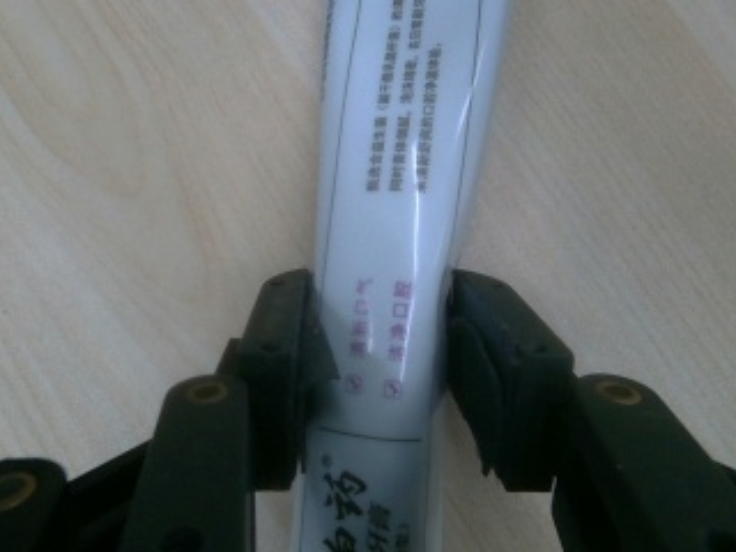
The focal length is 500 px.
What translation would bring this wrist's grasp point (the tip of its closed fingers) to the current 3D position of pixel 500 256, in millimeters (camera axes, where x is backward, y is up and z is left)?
(-8, 11, -30)

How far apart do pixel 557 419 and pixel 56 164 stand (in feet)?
0.408

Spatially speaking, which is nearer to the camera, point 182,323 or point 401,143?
point 401,143

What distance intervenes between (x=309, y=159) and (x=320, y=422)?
65 mm

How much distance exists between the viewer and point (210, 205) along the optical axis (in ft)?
0.394

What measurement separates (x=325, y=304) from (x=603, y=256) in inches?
2.87

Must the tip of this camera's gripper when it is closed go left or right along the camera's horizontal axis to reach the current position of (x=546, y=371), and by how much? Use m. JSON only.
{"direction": "right", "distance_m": 0.023}

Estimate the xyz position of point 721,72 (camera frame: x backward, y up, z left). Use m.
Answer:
(-0.125, 0.049, -0.084)

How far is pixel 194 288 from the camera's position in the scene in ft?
0.390

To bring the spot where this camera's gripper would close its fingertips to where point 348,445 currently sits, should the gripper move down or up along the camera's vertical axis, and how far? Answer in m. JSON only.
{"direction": "down", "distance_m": 0.022}

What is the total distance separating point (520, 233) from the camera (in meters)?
0.122

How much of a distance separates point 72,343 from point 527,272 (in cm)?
11.1

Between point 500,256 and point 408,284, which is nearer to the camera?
point 408,284

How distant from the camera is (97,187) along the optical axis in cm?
11.9

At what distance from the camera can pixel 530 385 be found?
0.232 feet

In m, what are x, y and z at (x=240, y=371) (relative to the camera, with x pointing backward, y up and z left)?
(-0.069, -0.013, 0.018)

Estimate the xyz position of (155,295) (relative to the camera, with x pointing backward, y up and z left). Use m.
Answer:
(-0.119, -0.005, 0.052)

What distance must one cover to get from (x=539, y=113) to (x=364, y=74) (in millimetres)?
56

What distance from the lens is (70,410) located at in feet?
0.382

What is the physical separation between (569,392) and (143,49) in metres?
0.122

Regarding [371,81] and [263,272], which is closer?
[371,81]

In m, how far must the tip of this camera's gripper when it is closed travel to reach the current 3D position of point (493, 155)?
0.047

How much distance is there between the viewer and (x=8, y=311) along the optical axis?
11.7 centimetres

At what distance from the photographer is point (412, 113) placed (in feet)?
0.276

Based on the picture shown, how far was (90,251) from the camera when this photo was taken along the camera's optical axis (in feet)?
0.389
